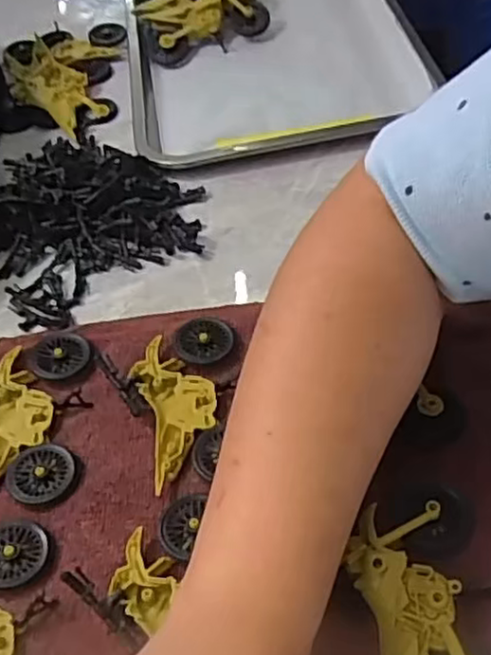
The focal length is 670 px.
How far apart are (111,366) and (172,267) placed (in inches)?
4.54

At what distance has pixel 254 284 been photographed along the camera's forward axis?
474 mm

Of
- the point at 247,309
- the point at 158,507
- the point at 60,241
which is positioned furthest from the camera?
the point at 60,241

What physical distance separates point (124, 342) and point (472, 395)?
0.220 meters

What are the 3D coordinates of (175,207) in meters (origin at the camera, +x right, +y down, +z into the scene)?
(-0.052, -0.091, 0.541)

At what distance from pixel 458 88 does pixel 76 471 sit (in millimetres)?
276

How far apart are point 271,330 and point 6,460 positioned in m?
0.191

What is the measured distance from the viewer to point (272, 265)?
1.599 feet

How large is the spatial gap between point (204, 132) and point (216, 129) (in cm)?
1.2

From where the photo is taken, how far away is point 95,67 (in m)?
0.716

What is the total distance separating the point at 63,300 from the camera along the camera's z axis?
48.7 cm

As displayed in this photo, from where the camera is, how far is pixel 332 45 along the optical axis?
68.1 cm

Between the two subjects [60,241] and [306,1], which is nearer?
[60,241]

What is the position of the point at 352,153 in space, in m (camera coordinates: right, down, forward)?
(0.088, -0.139, 0.557)

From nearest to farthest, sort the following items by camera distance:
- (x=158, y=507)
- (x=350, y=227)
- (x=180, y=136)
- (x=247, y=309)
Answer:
(x=350, y=227) → (x=158, y=507) → (x=247, y=309) → (x=180, y=136)

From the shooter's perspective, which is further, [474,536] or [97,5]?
[97,5]

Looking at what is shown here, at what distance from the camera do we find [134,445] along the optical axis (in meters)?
0.390

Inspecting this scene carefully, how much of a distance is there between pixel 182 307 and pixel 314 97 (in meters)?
0.277

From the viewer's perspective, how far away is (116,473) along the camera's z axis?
380 mm

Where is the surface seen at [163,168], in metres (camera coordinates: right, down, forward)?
(-0.064, -0.125, 0.565)

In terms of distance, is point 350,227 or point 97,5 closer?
point 350,227

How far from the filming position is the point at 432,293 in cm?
30.5

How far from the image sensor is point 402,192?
0.962ft
